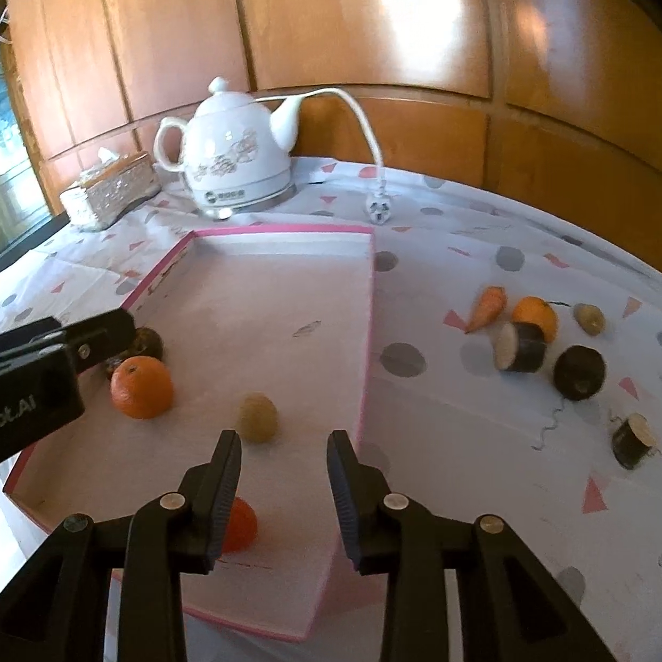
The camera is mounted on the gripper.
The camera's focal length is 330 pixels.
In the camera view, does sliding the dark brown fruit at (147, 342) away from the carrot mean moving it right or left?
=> left
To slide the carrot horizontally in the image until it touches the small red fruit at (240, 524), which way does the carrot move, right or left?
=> left
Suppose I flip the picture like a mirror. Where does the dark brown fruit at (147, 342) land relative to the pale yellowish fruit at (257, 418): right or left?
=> right
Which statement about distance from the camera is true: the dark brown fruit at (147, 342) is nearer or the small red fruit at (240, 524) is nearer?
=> the small red fruit is nearer
